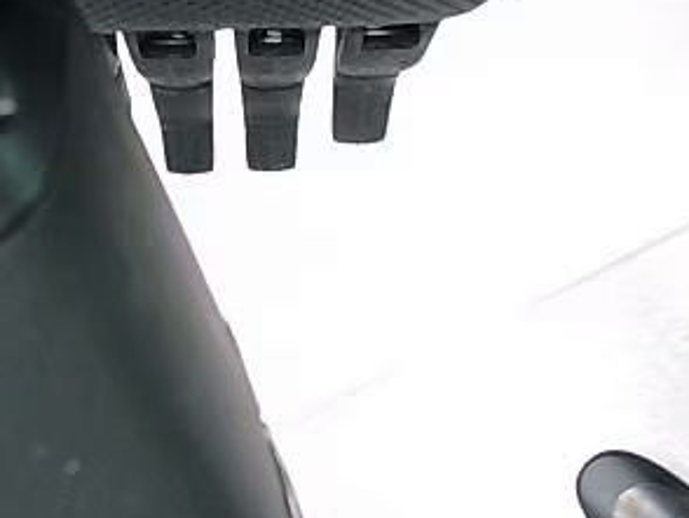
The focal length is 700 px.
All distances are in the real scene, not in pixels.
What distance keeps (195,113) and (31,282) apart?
0.095 meters

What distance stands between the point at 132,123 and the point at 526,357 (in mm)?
568

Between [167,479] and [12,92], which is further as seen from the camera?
[167,479]

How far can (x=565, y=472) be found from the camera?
0.586m

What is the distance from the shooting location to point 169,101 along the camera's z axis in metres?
0.141

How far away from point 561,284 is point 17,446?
578 mm

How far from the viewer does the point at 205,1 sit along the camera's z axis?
72mm

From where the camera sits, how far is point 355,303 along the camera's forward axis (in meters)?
0.642

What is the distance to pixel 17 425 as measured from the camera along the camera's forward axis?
0.210 feet

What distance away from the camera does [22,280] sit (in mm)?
57

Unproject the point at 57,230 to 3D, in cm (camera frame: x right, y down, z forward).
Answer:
(-2.5, -0.2, 5.7)

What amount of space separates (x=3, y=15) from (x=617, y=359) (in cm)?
59.3

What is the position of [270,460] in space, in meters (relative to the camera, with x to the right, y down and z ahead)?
(-0.011, 0.028, 0.100)

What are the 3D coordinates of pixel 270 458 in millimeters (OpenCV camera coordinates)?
(-11, 28, 100)

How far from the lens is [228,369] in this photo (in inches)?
3.40

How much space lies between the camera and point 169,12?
0.075 meters

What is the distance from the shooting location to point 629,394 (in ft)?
1.924

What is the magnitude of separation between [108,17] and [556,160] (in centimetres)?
58.7
